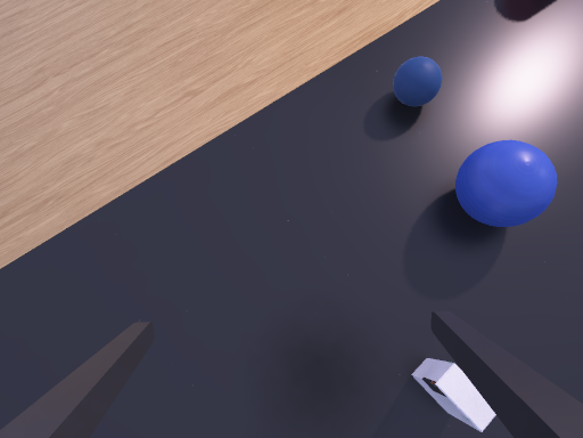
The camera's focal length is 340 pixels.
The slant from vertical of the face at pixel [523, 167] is 83 degrees.
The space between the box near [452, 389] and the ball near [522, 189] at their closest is 4.3 in.
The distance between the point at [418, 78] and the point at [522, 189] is 5.1 in.
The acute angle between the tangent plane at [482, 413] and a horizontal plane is 0 degrees.
